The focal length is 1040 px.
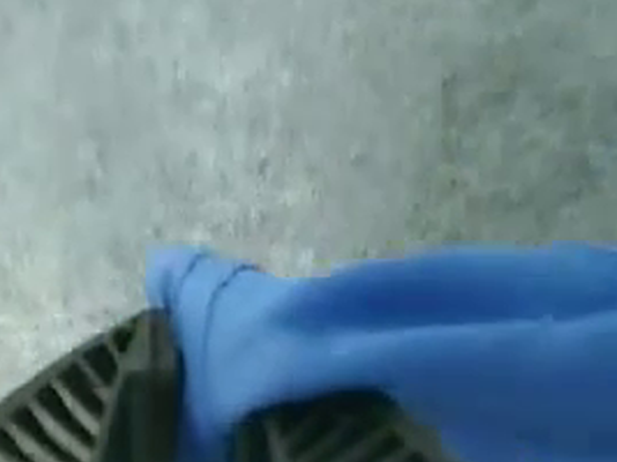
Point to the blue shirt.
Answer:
[604,398]

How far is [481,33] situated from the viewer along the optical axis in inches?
13.63

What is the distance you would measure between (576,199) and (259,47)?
0.380 ft

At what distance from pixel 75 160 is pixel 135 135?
2.2 centimetres

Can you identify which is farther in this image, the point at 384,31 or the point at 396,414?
the point at 384,31

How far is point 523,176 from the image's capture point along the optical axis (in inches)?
13.15

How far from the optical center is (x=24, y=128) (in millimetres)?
358

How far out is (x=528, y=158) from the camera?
0.335 meters

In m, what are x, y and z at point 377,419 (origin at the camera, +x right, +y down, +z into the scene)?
(0.007, 0.020, 0.112)

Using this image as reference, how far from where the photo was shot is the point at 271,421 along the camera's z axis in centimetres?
11.5

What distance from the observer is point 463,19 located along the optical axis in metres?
0.348

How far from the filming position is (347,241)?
1.103 feet

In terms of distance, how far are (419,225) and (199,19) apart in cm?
10.5

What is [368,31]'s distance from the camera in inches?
13.82

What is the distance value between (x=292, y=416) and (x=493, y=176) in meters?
0.231

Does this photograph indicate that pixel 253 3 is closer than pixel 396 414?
No

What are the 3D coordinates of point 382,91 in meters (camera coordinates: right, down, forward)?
(0.025, -0.046, 0.346)
